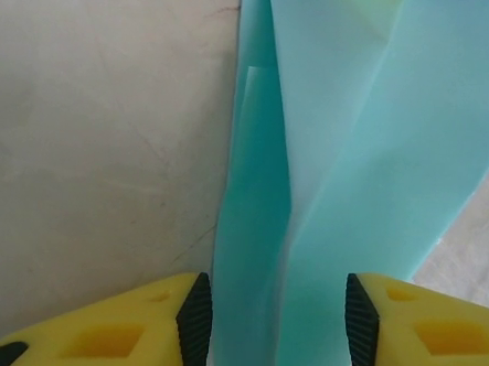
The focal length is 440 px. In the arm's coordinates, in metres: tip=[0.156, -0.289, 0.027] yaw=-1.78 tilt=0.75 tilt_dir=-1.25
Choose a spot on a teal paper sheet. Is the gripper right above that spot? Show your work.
Teal paper sheet: pixel (380, 105)
Spot straight below the gripper: (248, 278)
Gap right in the image ~ 0.045 m
Gap up in the image ~ 0.039 m
Image right, in the arm's axes = (cos(yaw), sin(yaw)) = (cos(-1.78), sin(-1.78)) = (-0.208, -0.978)
Image up, in the arm's axes = (-sin(yaw), cos(yaw)) = (0.978, -0.208)
Move = gap right * image right + gap up * image up = 0.045 * (-0.208, -0.978) + 0.039 * (0.978, -0.208) = (0.029, -0.052) m
Goal = tip + move = (0.156, -0.289) + (0.029, -0.052) = (0.185, -0.341) m
Distance to move = sqrt(0.029**2 + (-0.052)**2) = 0.060 m
Lined up (within 0.02 m)? 0.060 >= 0.02, so no
